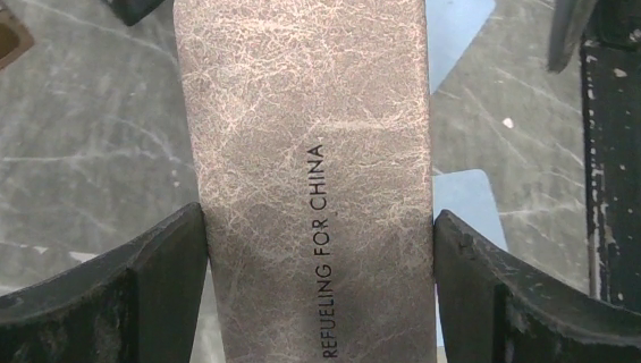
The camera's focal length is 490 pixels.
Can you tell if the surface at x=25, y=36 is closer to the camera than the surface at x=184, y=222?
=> Nope
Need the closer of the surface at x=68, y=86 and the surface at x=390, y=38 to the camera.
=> The surface at x=390, y=38
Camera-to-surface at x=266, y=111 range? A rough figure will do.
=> 13 cm
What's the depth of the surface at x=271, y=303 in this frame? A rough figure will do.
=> 15 cm
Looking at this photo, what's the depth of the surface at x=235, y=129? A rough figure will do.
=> 13 cm
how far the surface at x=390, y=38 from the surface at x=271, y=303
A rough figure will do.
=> 8 cm
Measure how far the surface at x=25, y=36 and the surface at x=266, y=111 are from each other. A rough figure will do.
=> 43 cm
